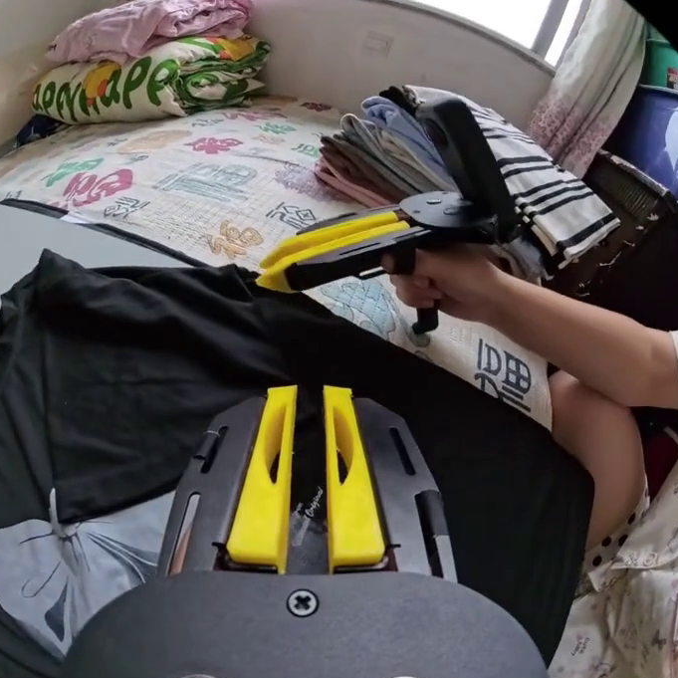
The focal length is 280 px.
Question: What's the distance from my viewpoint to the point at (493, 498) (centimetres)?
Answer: approximately 22.6 centimetres

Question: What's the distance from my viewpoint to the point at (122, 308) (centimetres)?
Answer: approximately 23.3 centimetres

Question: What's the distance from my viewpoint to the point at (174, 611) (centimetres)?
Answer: approximately 3.0 centimetres

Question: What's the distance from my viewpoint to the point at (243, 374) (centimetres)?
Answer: approximately 22.9 centimetres

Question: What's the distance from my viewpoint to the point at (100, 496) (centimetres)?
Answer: approximately 13.8 centimetres

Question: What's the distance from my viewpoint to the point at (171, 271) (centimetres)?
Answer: approximately 26.2 centimetres

